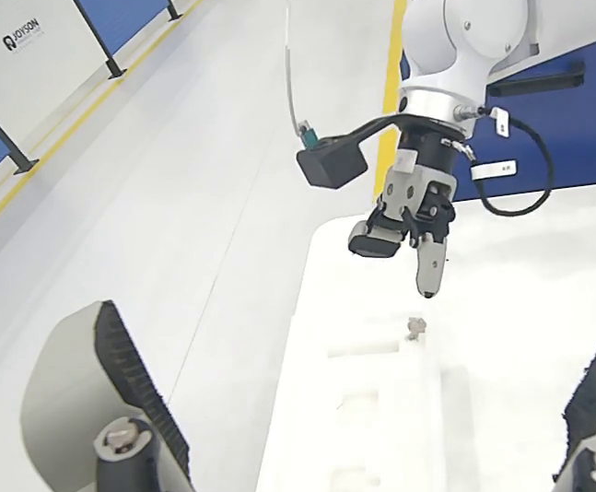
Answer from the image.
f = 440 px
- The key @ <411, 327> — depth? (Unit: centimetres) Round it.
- Somewhere near 54 centimetres.
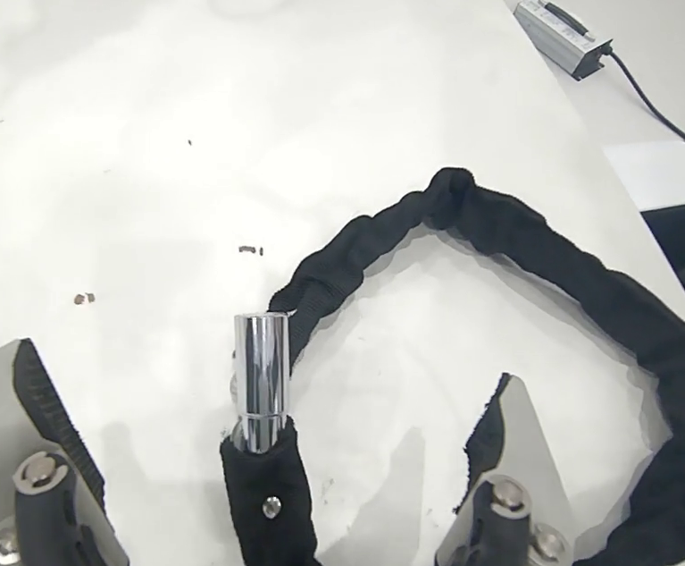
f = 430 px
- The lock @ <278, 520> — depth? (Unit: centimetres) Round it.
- Somewhere near 13 centimetres.
